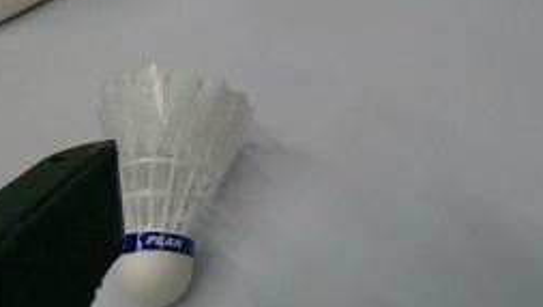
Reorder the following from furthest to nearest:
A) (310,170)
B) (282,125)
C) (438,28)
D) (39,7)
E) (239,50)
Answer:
(39,7)
(239,50)
(438,28)
(282,125)
(310,170)

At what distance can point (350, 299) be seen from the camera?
0.519 feet

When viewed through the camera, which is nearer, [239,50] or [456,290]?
[456,290]

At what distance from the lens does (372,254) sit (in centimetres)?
16.6

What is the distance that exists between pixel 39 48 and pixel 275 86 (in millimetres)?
176

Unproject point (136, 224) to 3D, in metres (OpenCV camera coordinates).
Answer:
(-0.047, 0.025, 0.169)

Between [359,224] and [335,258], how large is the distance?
0.016 meters

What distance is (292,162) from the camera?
203 millimetres

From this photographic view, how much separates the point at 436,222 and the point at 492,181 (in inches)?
1.14

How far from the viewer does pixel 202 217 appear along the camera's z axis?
0.194m

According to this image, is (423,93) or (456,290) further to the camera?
(423,93)

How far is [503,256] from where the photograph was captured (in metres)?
0.155

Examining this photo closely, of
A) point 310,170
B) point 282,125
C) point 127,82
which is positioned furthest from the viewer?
point 282,125

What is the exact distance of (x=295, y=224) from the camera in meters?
0.182

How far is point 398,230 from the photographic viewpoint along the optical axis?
0.559 ft

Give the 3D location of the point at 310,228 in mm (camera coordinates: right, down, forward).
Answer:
(15, 28, 179)

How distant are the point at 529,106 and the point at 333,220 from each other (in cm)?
10.1

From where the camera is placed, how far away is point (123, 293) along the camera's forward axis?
178 millimetres

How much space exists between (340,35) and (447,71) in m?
0.066

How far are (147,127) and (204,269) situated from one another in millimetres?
56

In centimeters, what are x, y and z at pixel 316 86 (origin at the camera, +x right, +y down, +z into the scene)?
(2.3, -3.4, 23.2)

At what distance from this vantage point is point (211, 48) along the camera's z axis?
10.78 inches

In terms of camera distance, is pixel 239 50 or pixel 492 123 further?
pixel 239 50
